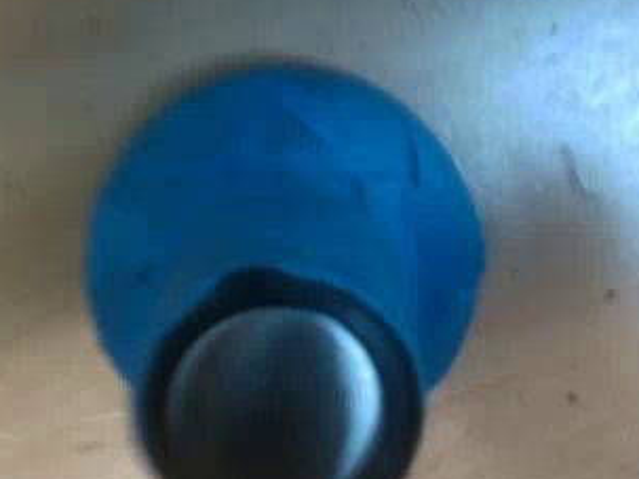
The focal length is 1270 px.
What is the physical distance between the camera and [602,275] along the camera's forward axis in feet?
0.572

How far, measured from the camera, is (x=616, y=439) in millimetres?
179

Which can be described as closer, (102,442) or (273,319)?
(273,319)

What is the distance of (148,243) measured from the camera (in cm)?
15.6

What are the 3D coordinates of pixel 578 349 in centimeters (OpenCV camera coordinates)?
(3.6, 1.5, 17.6)

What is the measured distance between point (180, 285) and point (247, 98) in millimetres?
51

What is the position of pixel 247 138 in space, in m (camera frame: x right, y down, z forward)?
(-0.009, -0.012, 0.155)

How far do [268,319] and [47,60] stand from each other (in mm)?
76

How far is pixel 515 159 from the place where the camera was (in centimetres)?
17.1

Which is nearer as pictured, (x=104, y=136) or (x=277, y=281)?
(x=277, y=281)

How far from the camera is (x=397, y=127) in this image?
0.162 m

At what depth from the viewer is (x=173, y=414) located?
0.350 feet

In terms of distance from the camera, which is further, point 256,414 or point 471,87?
point 471,87

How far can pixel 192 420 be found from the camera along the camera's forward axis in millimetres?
107

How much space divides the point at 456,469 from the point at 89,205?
6.2cm

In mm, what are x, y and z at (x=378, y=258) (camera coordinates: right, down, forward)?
(6, 2, 126)

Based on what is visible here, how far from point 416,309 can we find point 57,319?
52 millimetres

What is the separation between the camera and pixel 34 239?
0.173 metres

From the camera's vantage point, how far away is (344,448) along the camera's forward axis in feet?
0.352

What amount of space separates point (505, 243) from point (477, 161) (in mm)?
12
